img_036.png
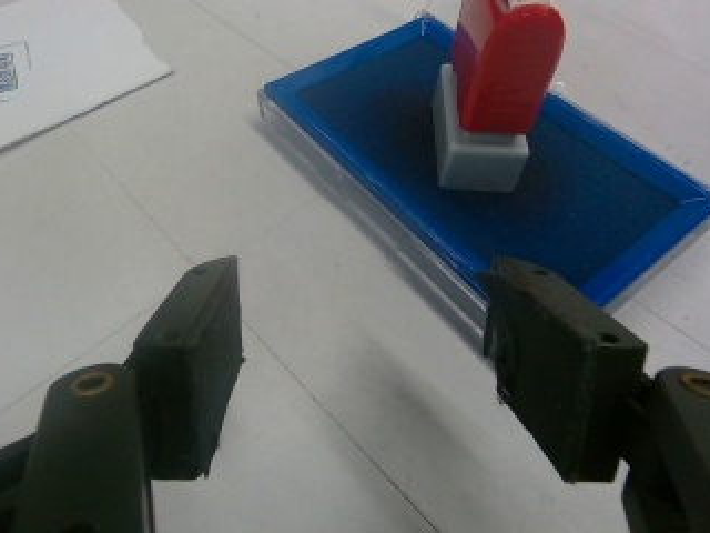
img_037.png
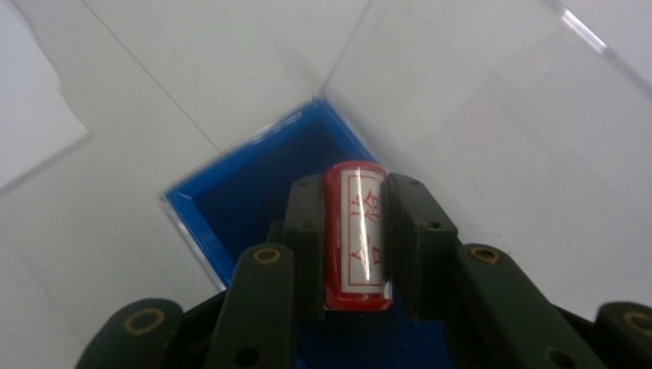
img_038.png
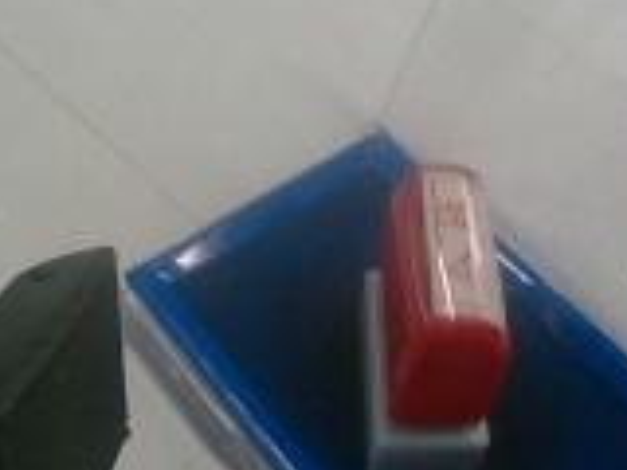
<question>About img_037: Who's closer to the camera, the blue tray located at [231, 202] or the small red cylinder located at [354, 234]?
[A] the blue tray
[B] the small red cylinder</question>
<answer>B</answer>
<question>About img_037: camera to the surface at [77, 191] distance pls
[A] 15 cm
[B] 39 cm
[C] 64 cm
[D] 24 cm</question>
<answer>A</answer>
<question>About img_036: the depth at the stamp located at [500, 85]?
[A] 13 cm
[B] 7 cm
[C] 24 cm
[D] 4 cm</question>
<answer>A</answer>
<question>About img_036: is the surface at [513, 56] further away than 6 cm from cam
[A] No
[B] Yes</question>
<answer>B</answer>
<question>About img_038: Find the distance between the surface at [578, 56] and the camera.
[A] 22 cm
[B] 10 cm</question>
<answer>A</answer>
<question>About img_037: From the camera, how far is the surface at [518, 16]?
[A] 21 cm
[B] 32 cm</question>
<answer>A</answer>
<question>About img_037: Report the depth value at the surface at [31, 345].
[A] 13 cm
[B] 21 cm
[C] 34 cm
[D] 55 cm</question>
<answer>A</answer>
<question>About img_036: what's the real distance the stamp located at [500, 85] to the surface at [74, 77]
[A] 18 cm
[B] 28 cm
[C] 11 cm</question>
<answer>A</answer>
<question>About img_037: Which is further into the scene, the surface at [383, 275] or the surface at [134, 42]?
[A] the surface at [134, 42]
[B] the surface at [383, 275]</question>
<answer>A</answer>
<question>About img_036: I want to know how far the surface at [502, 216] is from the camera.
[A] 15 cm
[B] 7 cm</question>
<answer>A</answer>
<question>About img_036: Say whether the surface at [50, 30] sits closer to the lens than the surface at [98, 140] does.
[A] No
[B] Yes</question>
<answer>A</answer>
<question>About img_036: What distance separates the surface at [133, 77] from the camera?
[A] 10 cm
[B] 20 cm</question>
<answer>B</answer>
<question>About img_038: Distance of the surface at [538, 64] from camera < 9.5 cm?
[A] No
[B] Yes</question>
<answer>A</answer>
